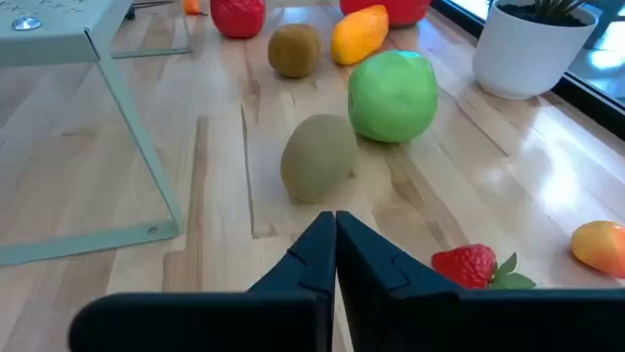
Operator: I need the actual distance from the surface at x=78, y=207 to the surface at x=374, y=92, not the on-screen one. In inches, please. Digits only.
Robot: 9.3
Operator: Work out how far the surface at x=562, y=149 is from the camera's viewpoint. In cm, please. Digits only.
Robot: 29.2
